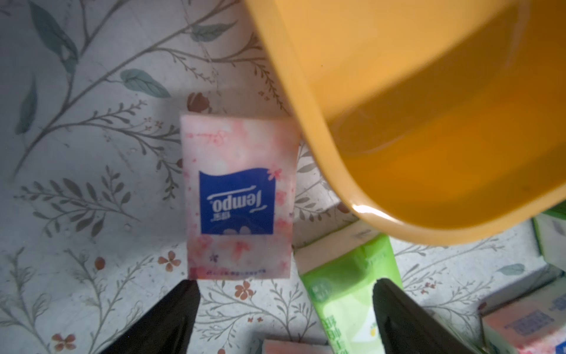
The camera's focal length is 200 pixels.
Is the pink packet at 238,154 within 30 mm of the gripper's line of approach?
No
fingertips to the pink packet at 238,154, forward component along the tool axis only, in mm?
Still 16 mm.
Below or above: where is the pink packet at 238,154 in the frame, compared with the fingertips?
The pink packet at 238,154 appears above the fingertips in the frame.
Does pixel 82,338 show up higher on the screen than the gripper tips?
No.
